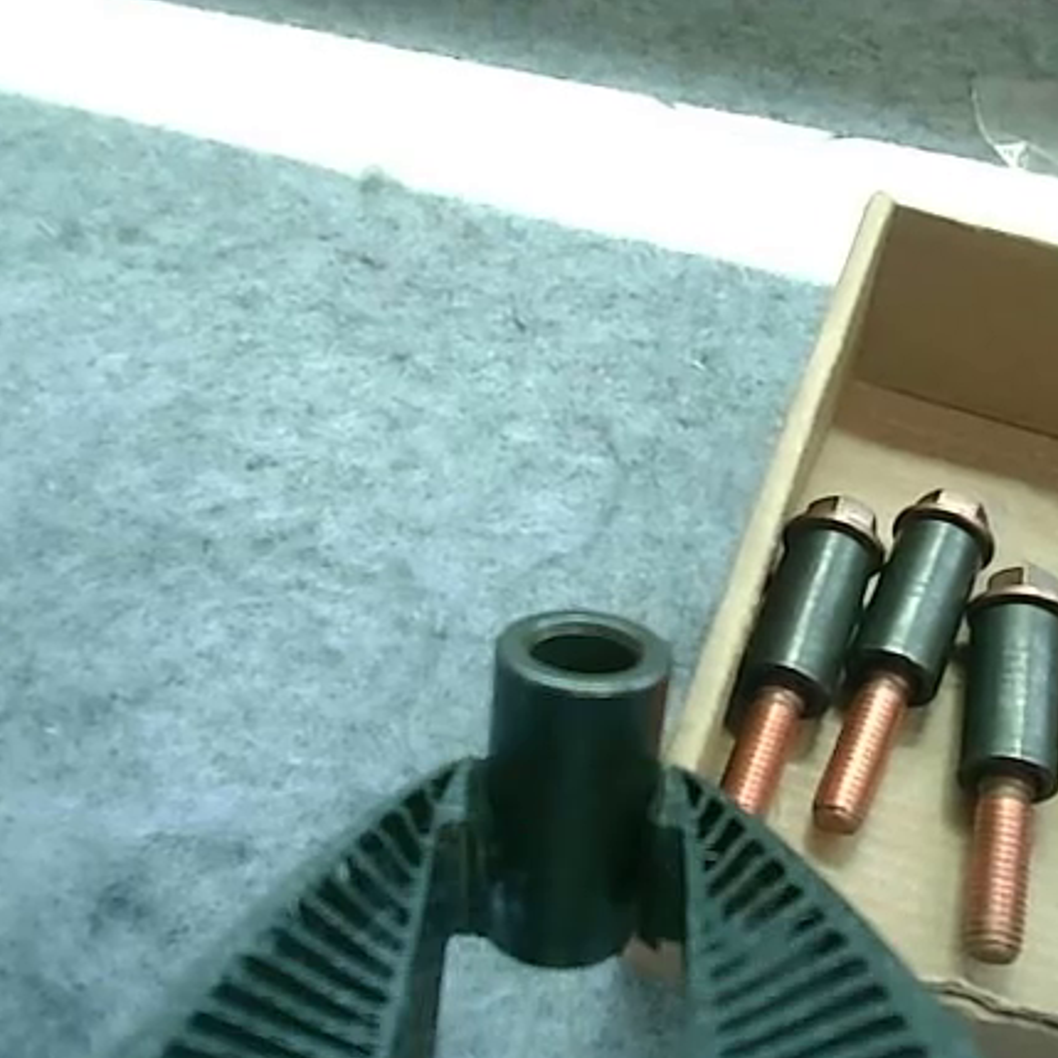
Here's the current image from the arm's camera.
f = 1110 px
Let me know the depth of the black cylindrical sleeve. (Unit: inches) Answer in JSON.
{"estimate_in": 4.4}
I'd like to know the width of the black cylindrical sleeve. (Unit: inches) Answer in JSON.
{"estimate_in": 0.7}
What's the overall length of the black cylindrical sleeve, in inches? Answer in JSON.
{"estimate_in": 1.6}
